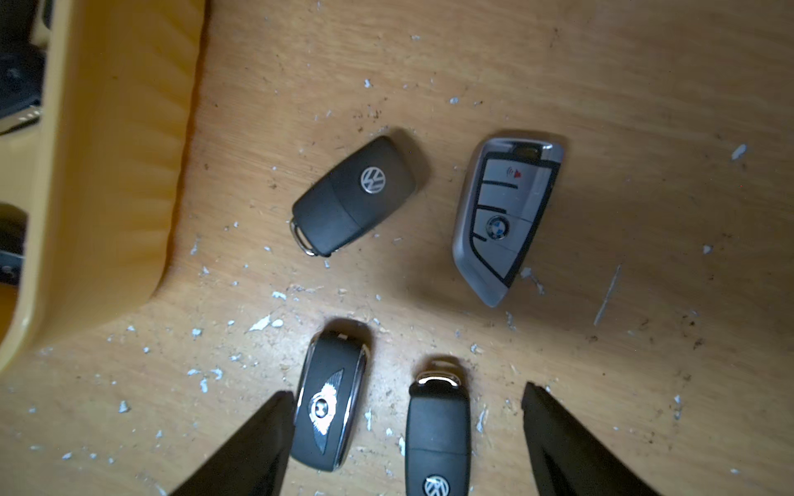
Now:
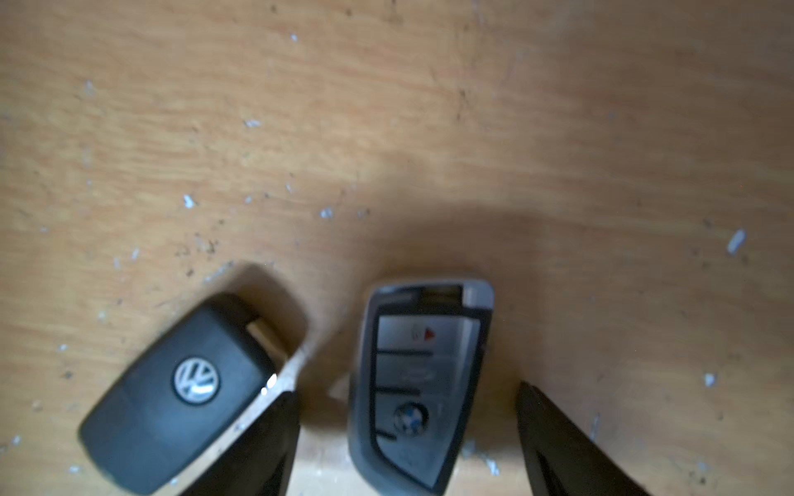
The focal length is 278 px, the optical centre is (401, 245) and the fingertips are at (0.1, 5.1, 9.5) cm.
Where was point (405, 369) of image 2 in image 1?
[499, 195]
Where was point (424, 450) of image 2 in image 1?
[503, 251]
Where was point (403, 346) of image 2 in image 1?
[500, 179]
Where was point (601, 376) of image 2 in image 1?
[627, 235]
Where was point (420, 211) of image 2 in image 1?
[516, 105]
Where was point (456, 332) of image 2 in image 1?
[535, 175]
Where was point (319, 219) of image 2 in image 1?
[449, 104]
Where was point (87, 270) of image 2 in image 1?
[297, 121]
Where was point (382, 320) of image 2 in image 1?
[488, 161]
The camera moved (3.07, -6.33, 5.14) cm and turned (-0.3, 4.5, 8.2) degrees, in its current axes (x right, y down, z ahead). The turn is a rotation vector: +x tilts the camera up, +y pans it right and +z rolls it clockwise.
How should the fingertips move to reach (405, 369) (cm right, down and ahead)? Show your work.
In image 1: (499, 195)
Lens distortion: small
Without the rotation = (499, 195) rotated by (0.3, -4.5, -8.2) degrees = (467, 183)
Parallax in y = 183 - 369 = -186 px
Pixels from centre = 183 - 245 = -62 px
Depth = (focal length × move down - pixels from centre × move ahead) / parallax = (278 × (-6.33) - (-62) × 5.14) / (-186) = (-1759.74 - (-318.68)) / (-186) = -1441.06 / (-186) = 7.7 cm
Right of the camera ≈ 0.1 cm
Down from the camera ≈ 3.2 cm
From the fingertips = (right, down, depth) - fingertips = (0.1, 3.2, 7.7) - (0.1, 5.1, 9.5) = (0.0, -1.9, -1.8) cm
If I closed now, would that point be between the fingertips? no
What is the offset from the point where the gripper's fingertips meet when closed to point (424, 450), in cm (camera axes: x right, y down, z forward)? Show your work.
In image 1: (503, 251)
Lens distortion: small
Without the rotation = (503, 251) rotated by (0.3, -4.5, -8.2) degrees = (479, 237)
Parallax in y = 237 - 450 = -213 px
Pixels from centre = 237 - 245 = -8 px
Depth = (focal length × move down - pixels from centre × move ahead) / parallax = (278 × (-6.33) - (-8) × 5.14) / (-213) = (-1759.74 - (-41.12)) / (-213) = -1718.62 / (-213) = 8.1 cm
Right of the camera ≈ 0.7 cm
Down from the camera ≈ 5.6 cm
From the fingertips = (right, down, depth) - fingertips = (0.7, 5.6, 8.1) - (0.1, 5.1, 9.5) = (0.6, 0.5, -1.4) cm
If I closed now, would that point be between the fingertips? yes
